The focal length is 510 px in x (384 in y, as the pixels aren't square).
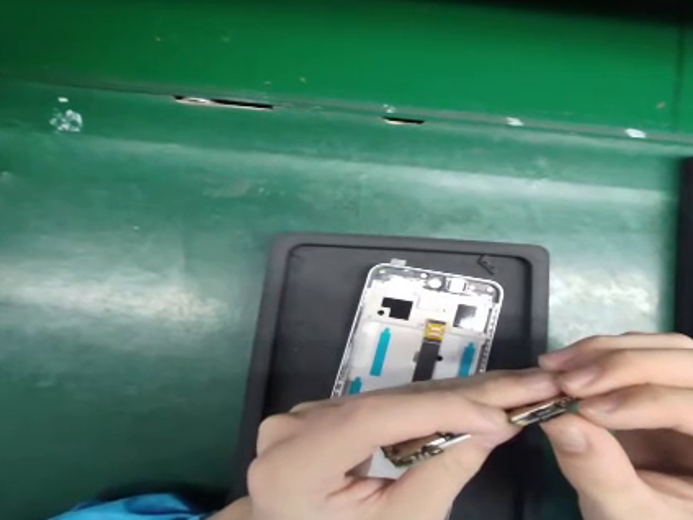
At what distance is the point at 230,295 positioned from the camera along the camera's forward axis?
313 mm

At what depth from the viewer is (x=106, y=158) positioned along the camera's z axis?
0.331m

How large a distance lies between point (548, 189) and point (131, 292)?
265 mm

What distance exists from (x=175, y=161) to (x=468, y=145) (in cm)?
18.3

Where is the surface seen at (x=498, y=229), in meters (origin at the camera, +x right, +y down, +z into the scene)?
(0.094, -0.026, 0.303)

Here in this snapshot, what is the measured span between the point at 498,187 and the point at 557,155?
0.152 ft

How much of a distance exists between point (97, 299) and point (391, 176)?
202 millimetres

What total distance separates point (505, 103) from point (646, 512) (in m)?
0.291

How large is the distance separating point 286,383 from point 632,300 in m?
0.211

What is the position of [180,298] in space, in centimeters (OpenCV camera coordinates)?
(-9.6, 2.9, 31.6)

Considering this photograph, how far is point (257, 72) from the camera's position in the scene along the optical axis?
1.092ft

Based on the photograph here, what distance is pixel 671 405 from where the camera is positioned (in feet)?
0.473

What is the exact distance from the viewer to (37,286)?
1.074 feet

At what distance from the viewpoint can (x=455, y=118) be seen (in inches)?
12.35

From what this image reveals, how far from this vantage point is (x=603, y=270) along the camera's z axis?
0.295 metres

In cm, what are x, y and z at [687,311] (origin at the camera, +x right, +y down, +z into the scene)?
(19.6, 3.9, 27.6)

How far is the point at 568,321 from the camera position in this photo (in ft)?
0.962

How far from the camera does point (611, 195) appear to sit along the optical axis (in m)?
0.298
